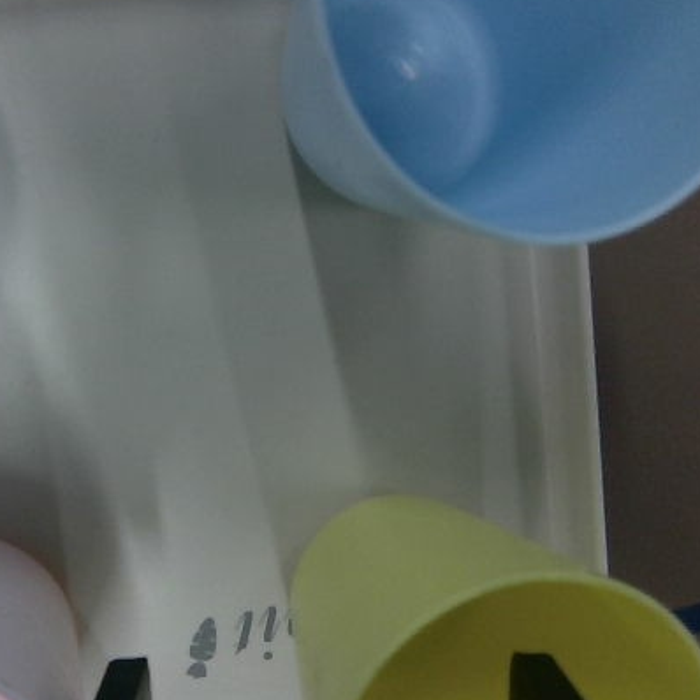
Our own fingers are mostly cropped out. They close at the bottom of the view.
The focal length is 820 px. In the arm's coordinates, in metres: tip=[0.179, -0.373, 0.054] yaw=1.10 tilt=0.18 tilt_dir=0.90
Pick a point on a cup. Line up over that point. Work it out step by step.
Cup: at (419, 598)
Going straight down, the gripper lands at: (328, 691)
Offset right in the picture ~ 0.013 m
Offset up in the picture ~ 0.022 m
Picture right, in the arm's axes = (cos(yaw), sin(yaw)) = (cos(1.10), sin(1.10)) = (0.454, 0.891)
Picture up, in the arm's axes = (-sin(yaw), cos(yaw)) = (-0.891, 0.454)
Move = offset right * picture right + offset up * picture up = 0.013 * (0.454, 0.891) + 0.022 * (-0.891, 0.454) = (-0.014, 0.022) m
Target = tip + move = (0.179, -0.373) + (-0.014, 0.022) = (0.165, -0.351) m
Distance to move = sqrt((-0.014)**2 + 0.022**2) = 0.026 m
Lined up to begin with (within 0.02 m)? 0.026 >= 0.02, so no
